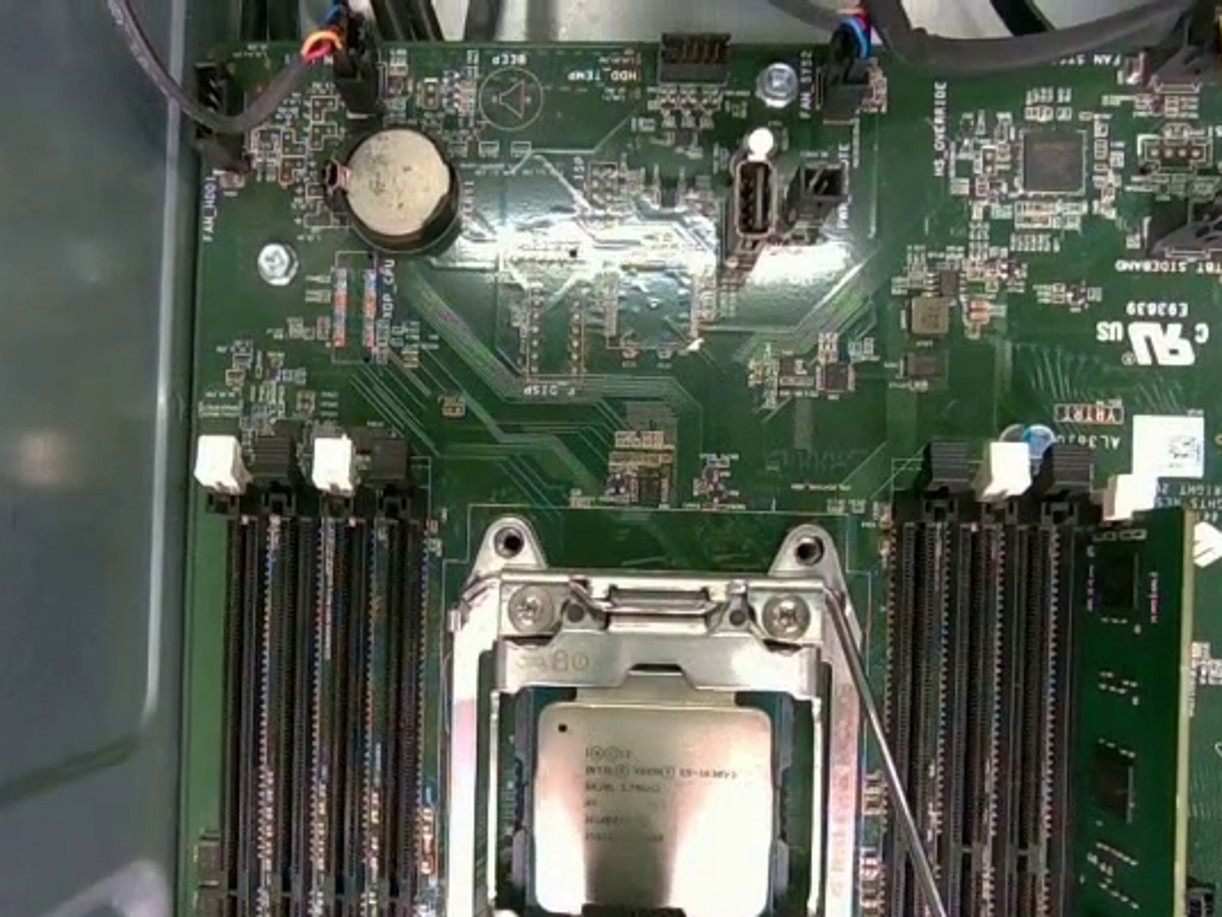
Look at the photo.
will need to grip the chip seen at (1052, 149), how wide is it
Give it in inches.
roughly 0.4 in

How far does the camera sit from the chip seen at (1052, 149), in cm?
16.7 cm from the camera.

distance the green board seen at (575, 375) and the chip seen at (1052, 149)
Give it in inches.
~3.9 in

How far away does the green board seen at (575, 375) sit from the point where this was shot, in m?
Estimated at 0.171 m.

